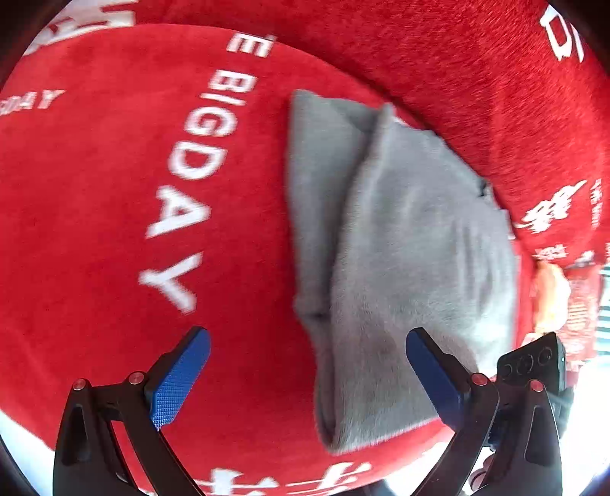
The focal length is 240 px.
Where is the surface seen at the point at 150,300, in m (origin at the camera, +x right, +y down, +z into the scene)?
(-0.078, 0.021, 0.098)

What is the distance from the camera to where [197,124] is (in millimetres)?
112

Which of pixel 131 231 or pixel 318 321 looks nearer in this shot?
pixel 131 231

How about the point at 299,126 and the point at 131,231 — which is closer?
the point at 131,231

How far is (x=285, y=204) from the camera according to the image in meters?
0.13

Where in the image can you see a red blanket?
[95,183]

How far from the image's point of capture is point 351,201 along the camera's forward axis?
144mm

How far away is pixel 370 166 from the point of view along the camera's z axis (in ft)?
0.50

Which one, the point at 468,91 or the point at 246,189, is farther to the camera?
the point at 468,91

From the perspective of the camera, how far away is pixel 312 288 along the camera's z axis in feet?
0.43

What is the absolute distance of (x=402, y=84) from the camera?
188 mm

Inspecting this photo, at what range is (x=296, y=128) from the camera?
0.442 feet

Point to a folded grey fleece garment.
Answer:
[404, 244]

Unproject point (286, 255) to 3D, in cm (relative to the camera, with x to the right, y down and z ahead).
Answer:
(-1.0, -0.2, 12.7)

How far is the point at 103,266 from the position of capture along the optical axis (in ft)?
0.29

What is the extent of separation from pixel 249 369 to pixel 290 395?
0.03m

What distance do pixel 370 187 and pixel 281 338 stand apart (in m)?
0.11

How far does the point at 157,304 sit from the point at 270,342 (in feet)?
0.21

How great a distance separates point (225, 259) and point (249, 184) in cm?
4.3
